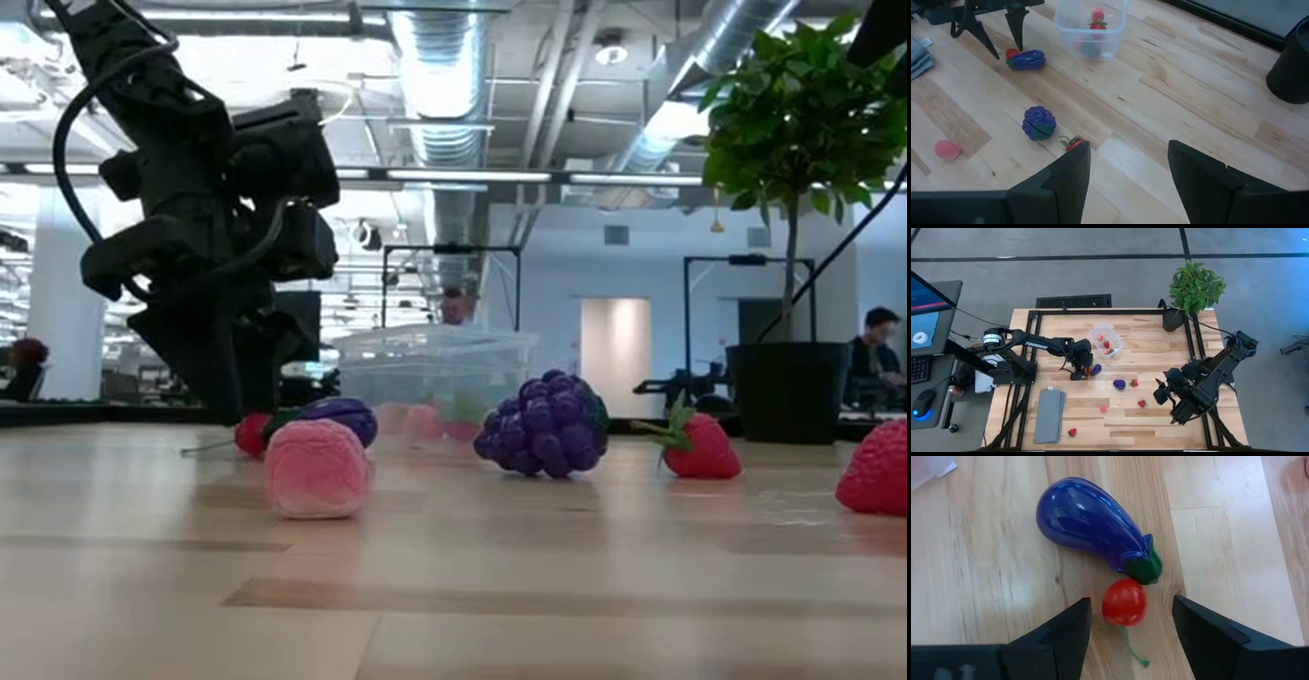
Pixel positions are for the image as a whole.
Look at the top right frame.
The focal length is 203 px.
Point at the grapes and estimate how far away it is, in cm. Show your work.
Position in the image: (1039, 122)
Edges: (1038, 105), (1038, 140)
Size in pixels = 140 - 105 = 35 px
Actual size ~ 5.3 cm
Depth = focal length * actual size / size in pixels = 203 * 5.3 / 35 = 30.7 cm
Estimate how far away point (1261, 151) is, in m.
0.323
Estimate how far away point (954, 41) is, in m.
0.440
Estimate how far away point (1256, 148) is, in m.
0.326
